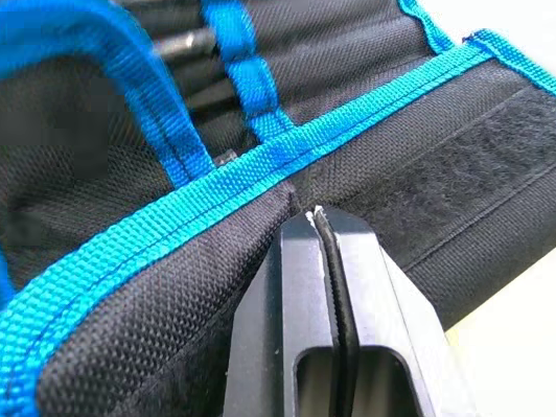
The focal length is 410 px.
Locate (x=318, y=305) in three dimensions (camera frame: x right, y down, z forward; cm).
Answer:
(0.6, 1.5, 6.4)

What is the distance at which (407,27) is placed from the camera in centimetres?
13.8

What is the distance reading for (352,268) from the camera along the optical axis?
0.230 ft

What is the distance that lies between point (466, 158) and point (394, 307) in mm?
65

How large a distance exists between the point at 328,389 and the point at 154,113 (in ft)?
0.257

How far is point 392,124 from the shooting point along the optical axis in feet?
0.379

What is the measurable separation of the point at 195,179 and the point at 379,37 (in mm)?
79

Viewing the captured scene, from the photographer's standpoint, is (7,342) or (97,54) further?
(97,54)

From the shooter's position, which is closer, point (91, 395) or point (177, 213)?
point (91, 395)

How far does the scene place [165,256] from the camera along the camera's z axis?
84mm

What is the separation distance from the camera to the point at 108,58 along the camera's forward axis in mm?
101

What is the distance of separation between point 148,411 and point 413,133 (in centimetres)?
9.3

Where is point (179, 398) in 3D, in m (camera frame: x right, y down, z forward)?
(-0.018, 0.034, 0.075)

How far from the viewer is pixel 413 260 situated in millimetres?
99

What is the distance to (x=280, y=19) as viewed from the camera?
124mm

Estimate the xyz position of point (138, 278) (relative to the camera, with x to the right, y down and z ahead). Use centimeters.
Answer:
(-2.7, 1.3, 8.0)

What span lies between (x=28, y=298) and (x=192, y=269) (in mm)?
30

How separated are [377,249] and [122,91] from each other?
0.243ft

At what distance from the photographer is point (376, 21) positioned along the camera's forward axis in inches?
5.38

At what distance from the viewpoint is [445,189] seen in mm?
108

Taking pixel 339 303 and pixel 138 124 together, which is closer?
pixel 339 303
